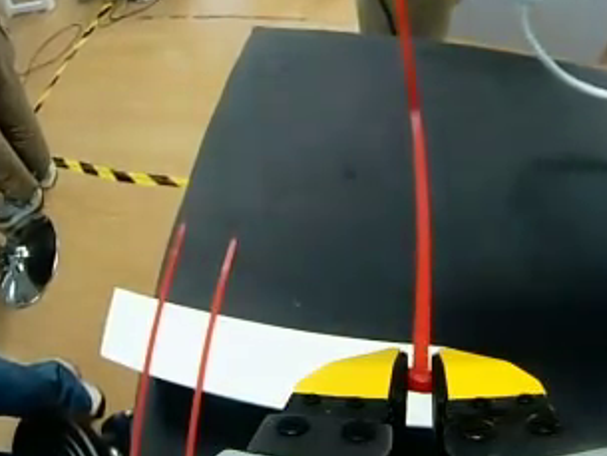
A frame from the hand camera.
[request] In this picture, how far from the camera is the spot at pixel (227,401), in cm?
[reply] 40.1
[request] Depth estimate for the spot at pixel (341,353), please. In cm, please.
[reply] 30.3
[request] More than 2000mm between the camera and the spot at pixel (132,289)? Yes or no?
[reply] no
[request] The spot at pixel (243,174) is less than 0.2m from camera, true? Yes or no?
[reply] no
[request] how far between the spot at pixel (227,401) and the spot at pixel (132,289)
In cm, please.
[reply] 103.4
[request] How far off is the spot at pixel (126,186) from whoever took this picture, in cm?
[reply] 147.7
